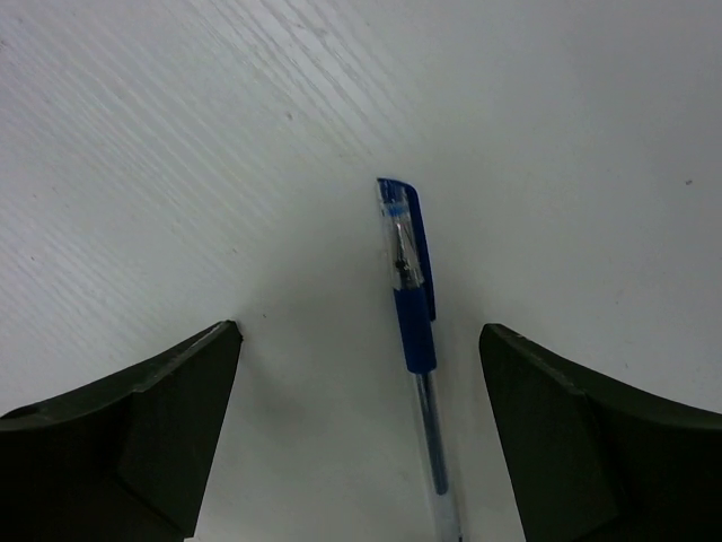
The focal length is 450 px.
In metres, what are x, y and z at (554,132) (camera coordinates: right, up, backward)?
(0.064, 0.044, -0.144)

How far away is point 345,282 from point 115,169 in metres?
0.08

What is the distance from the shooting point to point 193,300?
15.0cm

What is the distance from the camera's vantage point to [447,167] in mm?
145

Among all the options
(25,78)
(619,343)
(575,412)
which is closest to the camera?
(575,412)

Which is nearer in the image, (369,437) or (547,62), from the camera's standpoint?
(547,62)

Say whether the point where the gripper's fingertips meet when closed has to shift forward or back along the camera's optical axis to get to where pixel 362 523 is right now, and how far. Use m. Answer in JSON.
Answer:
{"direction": "forward", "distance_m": 0.021}

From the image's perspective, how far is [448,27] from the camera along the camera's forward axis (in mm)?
136

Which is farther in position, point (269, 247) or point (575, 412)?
point (269, 247)

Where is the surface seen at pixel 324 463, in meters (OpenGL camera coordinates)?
(-0.012, -0.072, -0.164)

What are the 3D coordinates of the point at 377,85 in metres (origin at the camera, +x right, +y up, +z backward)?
(0.006, 0.057, -0.139)

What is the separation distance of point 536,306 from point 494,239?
0.03 meters

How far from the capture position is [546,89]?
0.14m

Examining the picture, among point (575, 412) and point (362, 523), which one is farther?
point (362, 523)

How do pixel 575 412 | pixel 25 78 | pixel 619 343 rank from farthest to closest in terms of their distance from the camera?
pixel 619 343 → pixel 25 78 → pixel 575 412

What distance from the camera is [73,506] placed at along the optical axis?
68mm

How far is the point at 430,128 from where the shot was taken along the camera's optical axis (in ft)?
0.47

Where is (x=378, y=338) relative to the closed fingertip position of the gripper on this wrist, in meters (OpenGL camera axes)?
(0.007, -0.003, -0.006)

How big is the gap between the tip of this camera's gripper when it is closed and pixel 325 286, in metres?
0.02

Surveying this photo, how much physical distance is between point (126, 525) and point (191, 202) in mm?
93

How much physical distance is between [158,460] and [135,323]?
0.07 m

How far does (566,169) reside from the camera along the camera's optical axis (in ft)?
0.48

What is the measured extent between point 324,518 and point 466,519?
5.5 cm

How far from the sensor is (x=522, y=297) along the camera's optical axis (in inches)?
6.08

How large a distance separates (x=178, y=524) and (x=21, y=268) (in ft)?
0.33

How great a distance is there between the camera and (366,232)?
14.8 cm

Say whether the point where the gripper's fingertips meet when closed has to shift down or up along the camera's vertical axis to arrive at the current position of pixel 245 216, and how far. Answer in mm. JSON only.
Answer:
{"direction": "up", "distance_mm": 38}
